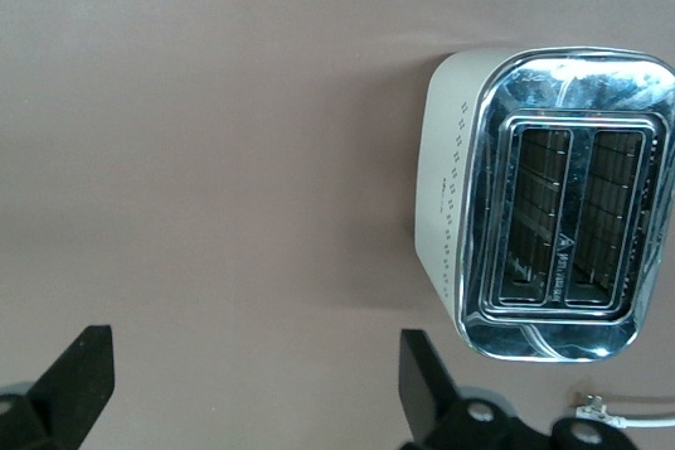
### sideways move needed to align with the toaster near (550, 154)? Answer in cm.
right by 20.6 cm

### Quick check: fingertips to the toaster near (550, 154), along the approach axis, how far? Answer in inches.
8.0 in

